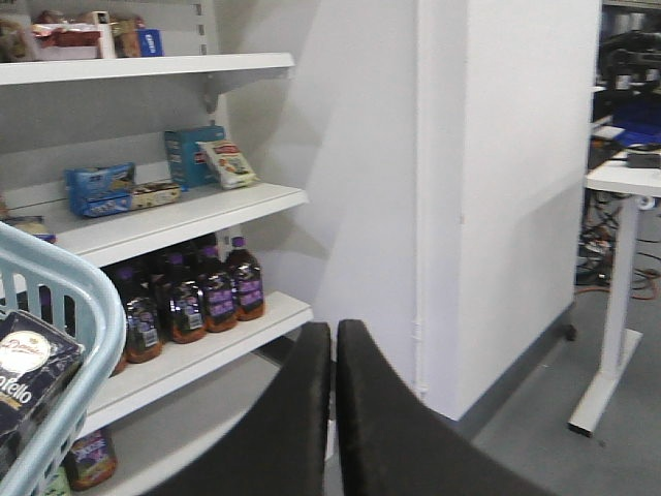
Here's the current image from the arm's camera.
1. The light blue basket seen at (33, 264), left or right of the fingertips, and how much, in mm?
left by 183 millimeters
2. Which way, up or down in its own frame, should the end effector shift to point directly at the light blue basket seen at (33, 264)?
down
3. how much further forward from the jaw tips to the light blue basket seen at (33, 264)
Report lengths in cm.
approx. 19 centimeters
